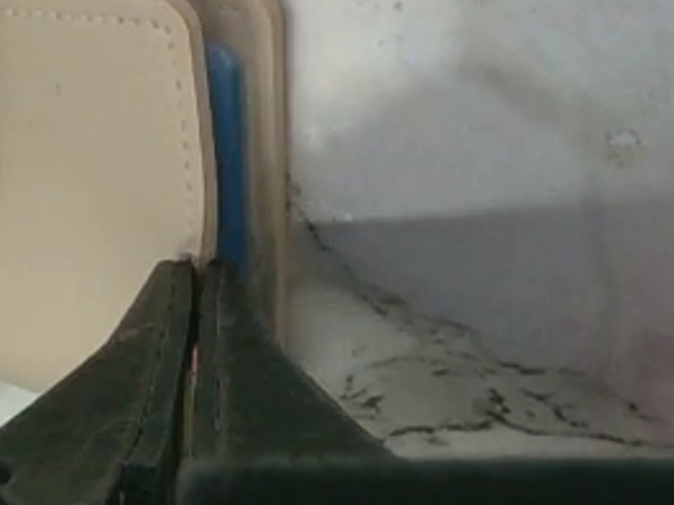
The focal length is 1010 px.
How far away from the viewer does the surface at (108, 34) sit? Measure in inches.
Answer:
5.3
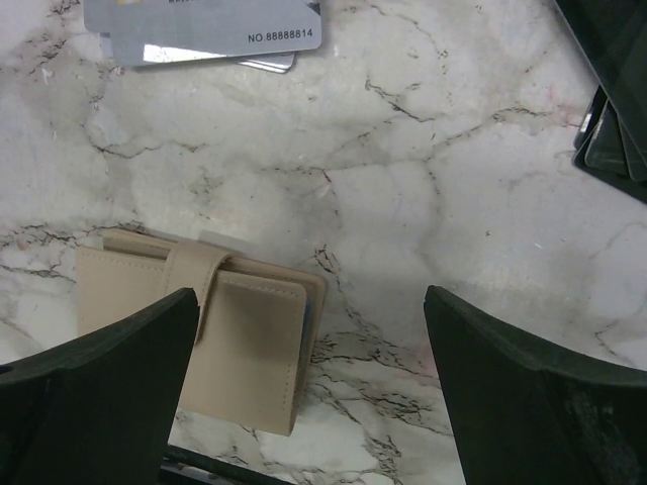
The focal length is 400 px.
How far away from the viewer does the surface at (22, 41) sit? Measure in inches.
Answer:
6.7
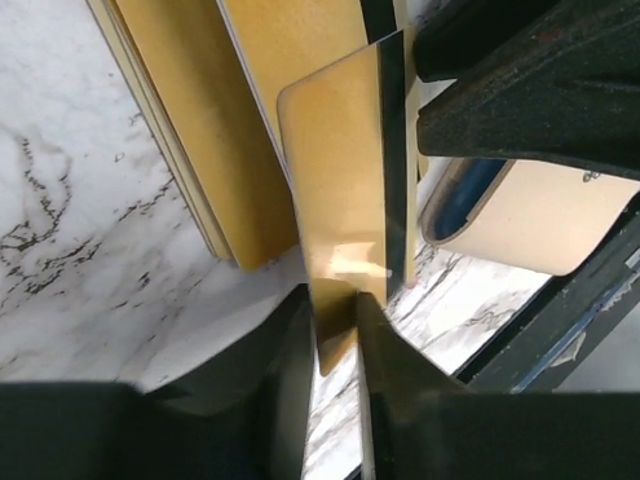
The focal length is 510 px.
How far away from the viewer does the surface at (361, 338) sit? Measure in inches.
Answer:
4.1
